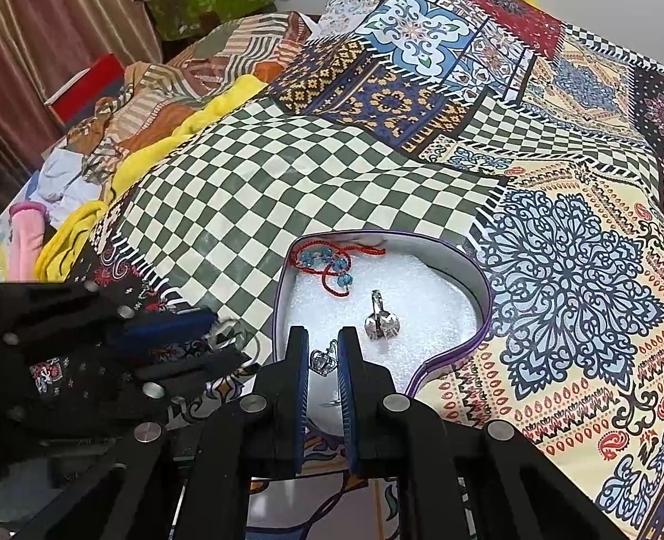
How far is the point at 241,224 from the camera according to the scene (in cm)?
21.6

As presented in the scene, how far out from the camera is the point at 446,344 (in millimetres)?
132

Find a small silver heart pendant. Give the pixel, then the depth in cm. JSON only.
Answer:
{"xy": [323, 360], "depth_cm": 14.8}

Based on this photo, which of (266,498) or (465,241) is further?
(465,241)

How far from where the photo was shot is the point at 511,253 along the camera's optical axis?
0.167 m

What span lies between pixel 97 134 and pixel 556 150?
33.17 inches

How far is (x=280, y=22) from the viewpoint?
71.8 cm

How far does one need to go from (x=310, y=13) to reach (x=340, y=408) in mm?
1673

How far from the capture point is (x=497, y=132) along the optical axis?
0.915 ft

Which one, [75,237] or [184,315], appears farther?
[75,237]

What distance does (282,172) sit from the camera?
0.756ft

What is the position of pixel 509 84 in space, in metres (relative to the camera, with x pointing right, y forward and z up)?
(0.210, 0.310, 0.211)

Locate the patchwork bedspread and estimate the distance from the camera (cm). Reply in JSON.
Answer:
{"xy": [573, 249], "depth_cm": 16.2}

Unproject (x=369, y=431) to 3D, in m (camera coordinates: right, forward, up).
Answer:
(0.009, 0.074, -0.039)

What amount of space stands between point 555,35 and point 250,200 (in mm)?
563

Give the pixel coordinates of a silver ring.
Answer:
[378, 320]

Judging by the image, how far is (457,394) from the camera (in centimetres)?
14.6

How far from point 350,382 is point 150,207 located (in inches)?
8.86

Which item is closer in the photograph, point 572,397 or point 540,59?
point 572,397

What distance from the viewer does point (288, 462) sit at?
0.220 ft
